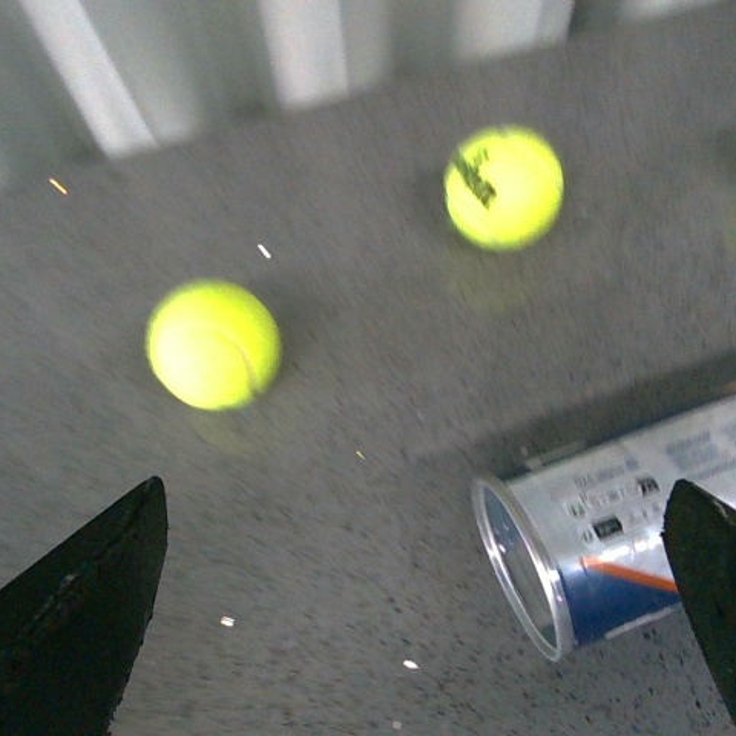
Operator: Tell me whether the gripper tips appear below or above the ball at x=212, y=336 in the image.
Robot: In the image, the gripper tips are below the ball at x=212, y=336.
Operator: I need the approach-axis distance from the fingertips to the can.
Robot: Estimated 3.5 inches.
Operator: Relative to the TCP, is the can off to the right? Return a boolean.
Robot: true
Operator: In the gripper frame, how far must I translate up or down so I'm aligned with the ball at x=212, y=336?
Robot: It's 2.6 inches down in the gripper's frame.
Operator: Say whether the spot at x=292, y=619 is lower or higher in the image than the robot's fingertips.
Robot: The spot at x=292, y=619 is lower in the image.
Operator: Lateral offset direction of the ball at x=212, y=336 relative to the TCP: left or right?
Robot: From what I can see, left.
